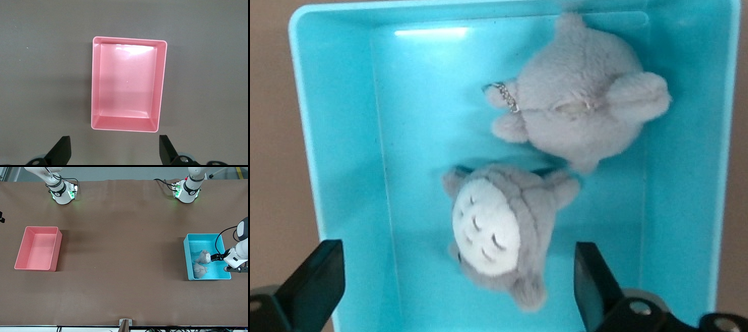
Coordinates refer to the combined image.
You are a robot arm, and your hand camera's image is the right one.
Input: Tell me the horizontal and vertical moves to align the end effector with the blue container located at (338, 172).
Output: left: 8.8 centimetres and up: 1.5 centimetres
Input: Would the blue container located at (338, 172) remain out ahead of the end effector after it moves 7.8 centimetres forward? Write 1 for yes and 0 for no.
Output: 1
